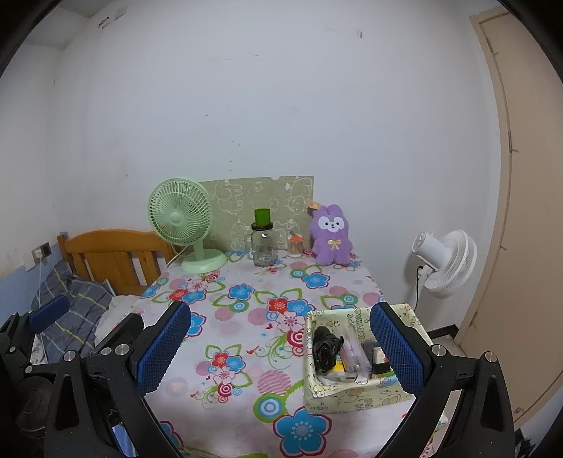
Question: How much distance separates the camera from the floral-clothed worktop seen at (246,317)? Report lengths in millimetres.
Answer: About 489 mm

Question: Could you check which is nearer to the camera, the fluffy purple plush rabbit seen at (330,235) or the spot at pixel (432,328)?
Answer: The fluffy purple plush rabbit seen at (330,235)

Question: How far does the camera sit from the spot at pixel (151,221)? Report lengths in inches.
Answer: About 23.7 in

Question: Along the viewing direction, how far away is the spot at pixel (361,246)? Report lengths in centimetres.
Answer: About 84.8 cm

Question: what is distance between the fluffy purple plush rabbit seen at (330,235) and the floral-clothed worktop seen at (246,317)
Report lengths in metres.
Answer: About 0.386 m

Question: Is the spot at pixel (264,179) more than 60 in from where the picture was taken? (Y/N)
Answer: N

